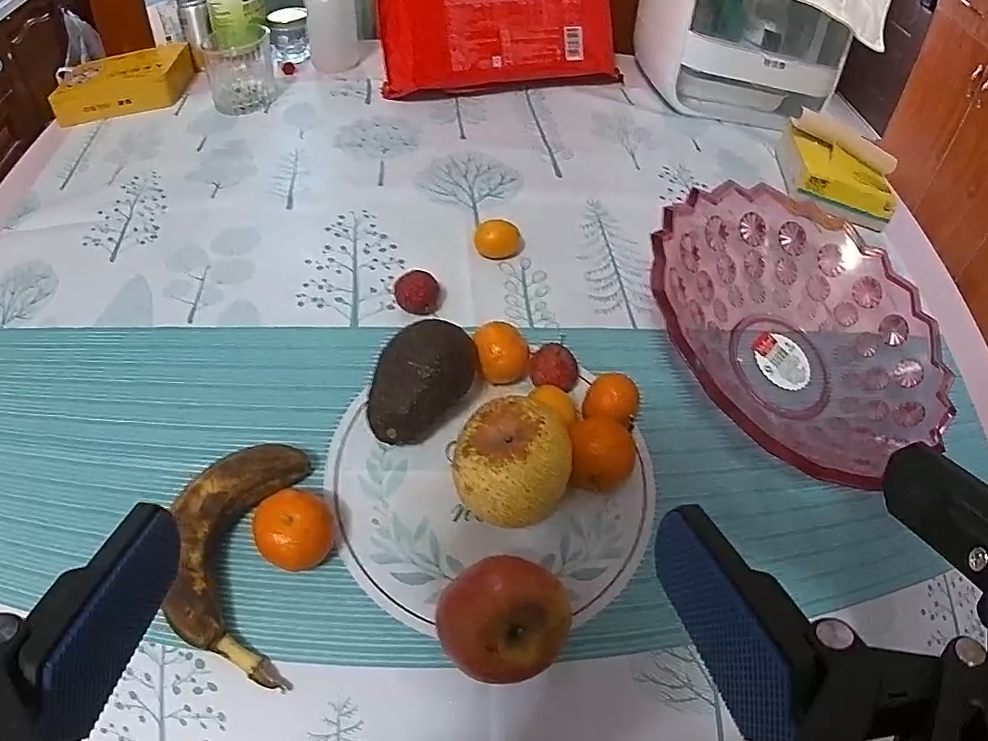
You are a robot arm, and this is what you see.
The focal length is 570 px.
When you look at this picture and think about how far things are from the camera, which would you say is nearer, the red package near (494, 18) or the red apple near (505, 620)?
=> The red apple is nearer the lens.
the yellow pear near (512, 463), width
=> I'd put it at 6.5 centimetres.
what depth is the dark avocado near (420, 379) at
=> Around 32.3 centimetres.
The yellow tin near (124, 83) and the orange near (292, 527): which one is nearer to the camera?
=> Closer: the orange
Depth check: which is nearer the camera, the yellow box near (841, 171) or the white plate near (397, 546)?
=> The nearer one is the white plate.
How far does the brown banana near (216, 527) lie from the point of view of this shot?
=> Looks like 29.8 centimetres.
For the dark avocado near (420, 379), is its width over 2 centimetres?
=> Yes.
